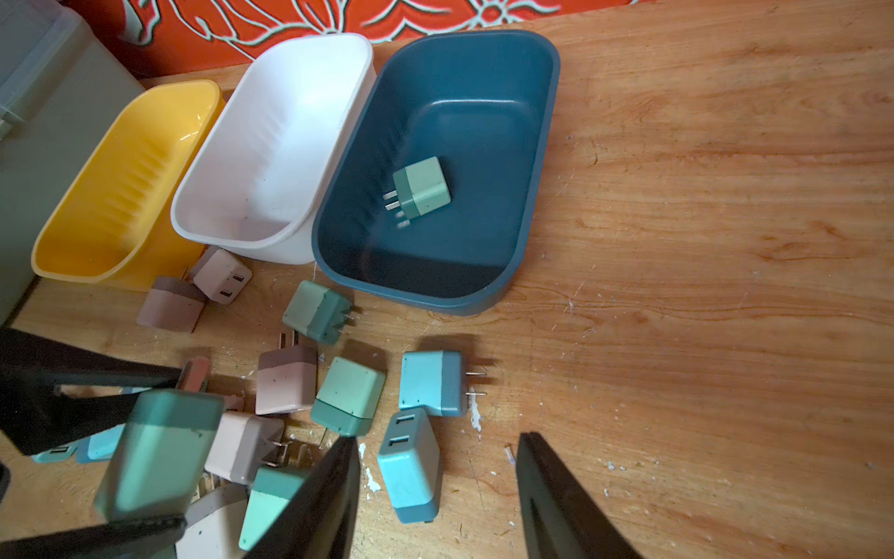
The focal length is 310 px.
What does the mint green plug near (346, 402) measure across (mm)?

About 45 mm

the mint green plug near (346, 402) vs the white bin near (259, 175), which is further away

The white bin

